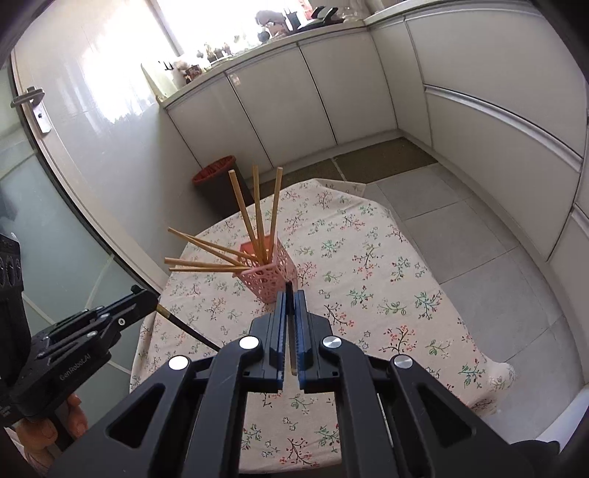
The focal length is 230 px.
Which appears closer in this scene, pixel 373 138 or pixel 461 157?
pixel 461 157

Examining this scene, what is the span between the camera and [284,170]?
134.7 cm

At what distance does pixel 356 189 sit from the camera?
670 millimetres

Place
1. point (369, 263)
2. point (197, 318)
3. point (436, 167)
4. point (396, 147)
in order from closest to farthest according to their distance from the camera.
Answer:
point (369, 263) → point (197, 318) → point (436, 167) → point (396, 147)

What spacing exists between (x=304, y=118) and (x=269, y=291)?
106.3 cm

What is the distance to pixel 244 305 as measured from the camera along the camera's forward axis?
0.430 meters

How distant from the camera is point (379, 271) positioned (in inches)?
14.37

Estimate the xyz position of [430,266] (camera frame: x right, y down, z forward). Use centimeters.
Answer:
(42.6, 7.1, 59.5)

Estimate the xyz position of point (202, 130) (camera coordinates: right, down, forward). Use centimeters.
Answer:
(-50.0, -64.1, 110.6)

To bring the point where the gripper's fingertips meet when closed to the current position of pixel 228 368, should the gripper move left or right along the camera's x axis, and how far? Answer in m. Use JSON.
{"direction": "left", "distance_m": 0.020}

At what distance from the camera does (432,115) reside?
711mm

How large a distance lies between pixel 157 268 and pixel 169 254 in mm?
241

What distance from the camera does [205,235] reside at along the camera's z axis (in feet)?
2.210

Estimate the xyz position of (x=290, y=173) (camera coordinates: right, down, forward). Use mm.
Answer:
(-1, -429, 1353)

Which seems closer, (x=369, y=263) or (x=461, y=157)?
(x=369, y=263)

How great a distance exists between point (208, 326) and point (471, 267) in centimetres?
72.6

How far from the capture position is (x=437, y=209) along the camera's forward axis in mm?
726

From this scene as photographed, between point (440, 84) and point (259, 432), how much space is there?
1.087 meters

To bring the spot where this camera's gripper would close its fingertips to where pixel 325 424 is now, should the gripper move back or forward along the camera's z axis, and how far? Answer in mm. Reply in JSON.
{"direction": "forward", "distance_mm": 95}

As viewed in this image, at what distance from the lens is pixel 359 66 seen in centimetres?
89.4

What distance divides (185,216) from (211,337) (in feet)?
2.516

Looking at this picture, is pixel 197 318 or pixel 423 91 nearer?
pixel 197 318

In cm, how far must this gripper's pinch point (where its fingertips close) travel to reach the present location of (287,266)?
26.2

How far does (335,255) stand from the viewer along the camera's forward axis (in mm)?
430

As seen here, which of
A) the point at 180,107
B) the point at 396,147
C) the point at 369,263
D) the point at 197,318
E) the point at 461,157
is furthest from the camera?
the point at 396,147

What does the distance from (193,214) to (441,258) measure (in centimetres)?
109.2

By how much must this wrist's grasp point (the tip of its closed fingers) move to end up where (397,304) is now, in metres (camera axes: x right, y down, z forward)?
(0.161, 0.057, 0.181)
